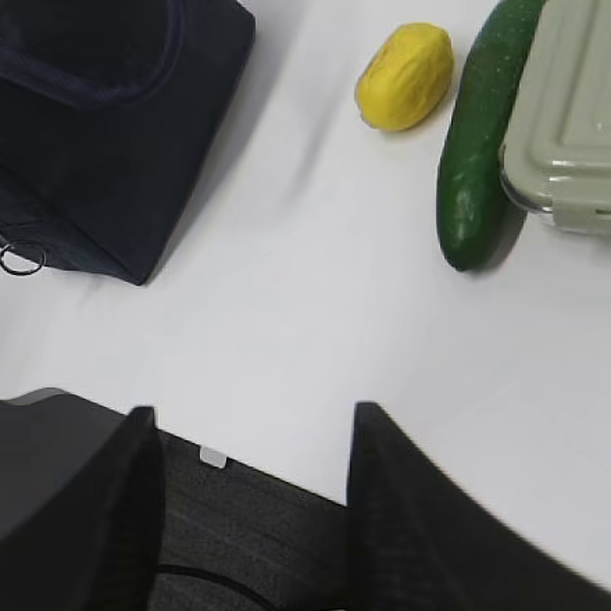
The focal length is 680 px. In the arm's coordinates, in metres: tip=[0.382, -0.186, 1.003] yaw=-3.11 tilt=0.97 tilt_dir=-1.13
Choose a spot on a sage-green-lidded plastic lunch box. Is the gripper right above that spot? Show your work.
Sage-green-lidded plastic lunch box: at (600, 149)
Going straight down, the gripper lands at: (502, 550)
Error right in the image ~ 0.076 m
Error up in the image ~ 0.157 m
Image right, in the arm's axes = (cos(yaw), sin(yaw)) = (cos(-3.11), sin(-3.11)) = (-1.000, -0.032)
Image up, in the arm's axes = (-sin(yaw), cos(yaw)) = (0.032, -1.000)
Move = error right * image right + error up * image up = 0.076 * (-1.000, -0.032) + 0.157 * (0.032, -1.000) = (-0.071, -0.159) m
Target = tip + move = (0.382, -0.186) + (-0.071, -0.159) = (0.311, -0.345) m
Distance to move = sqrt((-0.071)**2 + (-0.159)**2) = 0.174 m
Lined up (within 0.02 m)? 0.174 >= 0.02, so no
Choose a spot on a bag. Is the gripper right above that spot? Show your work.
Bag: at (53, 124)
Going straight down, the gripper lands at: (502, 550)
Error right in the image ~ -0.192 m
Error up in the image ~ 0.236 m
Image right, in the arm's axes = (cos(yaw), sin(yaw)) = (cos(-3.11), sin(-3.11)) = (-1.000, -0.032)
Image up, in the arm's axes = (-sin(yaw), cos(yaw)) = (0.032, -1.000)
Move = error right * image right + error up * image up = -0.192 * (-1.000, -0.032) + 0.236 * (0.032, -1.000) = (0.200, -0.230) m
Target = tip + move = (0.382, -0.186) + (0.200, -0.230) = (0.582, -0.416) m
Distance to move = sqrt(0.200**2 + (-0.230)**2) = 0.305 m
Lined up (within 0.02 m)? 0.305 >= 0.02, so no
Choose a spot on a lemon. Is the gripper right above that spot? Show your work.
Lemon: at (406, 79)
Going straight down, the gripper lands at: (502, 550)
Error right in the image ~ -0.007 m
Error up in the image ~ 0.257 m
Image right, in the arm's axes = (cos(yaw), sin(yaw)) = (cos(-3.11), sin(-3.11)) = (-1.000, -0.032)
Image up, in the arm's axes = (-sin(yaw), cos(yaw)) = (0.032, -1.000)
Move = error right * image right + error up * image up = -0.007 * (-1.000, -0.032) + 0.257 * (0.032, -1.000) = (0.015, -0.257) m
Target = tip + move = (0.382, -0.186) + (0.015, -0.257) = (0.397, -0.443) m
Distance to move = sqrt(0.015**2 + (-0.257)**2) = 0.257 m
Lined up (within 0.02 m)? 0.257 >= 0.02, so no
